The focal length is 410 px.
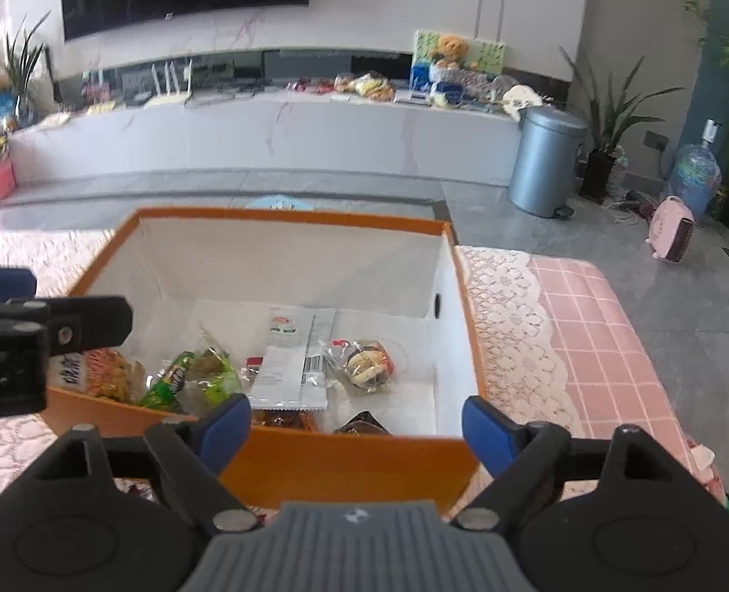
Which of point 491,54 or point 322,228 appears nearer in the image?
point 322,228

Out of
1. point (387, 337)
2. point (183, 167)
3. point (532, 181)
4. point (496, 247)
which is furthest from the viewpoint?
point (183, 167)

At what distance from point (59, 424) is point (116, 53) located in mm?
2034

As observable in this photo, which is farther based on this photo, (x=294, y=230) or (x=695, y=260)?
(x=695, y=260)

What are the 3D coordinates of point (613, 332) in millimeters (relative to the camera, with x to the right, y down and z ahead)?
(299, 43, 433)

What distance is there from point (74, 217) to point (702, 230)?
3016 mm

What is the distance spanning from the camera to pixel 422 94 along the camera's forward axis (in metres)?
1.593

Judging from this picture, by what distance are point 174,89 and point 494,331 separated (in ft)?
5.900

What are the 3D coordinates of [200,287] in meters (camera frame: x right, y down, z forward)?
(-0.170, -0.009, 0.407)

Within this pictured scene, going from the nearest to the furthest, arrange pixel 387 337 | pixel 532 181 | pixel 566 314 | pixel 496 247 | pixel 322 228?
pixel 322 228 → pixel 387 337 → pixel 566 314 → pixel 496 247 → pixel 532 181

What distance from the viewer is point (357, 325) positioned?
1.343 feet

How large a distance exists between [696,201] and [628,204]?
459 millimetres

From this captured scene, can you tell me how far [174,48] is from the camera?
1498 mm

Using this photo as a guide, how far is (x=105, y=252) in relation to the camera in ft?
0.993

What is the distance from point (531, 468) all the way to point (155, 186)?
1796mm

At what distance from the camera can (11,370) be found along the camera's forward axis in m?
0.067

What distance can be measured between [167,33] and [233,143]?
67.8 cm

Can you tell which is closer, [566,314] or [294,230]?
[294,230]

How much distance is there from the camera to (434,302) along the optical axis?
0.382 metres

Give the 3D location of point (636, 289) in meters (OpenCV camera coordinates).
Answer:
(0.930, -0.028, 1.197)

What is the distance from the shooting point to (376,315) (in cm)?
42.0

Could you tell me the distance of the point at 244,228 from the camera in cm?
36.0

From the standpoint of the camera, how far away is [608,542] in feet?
0.153
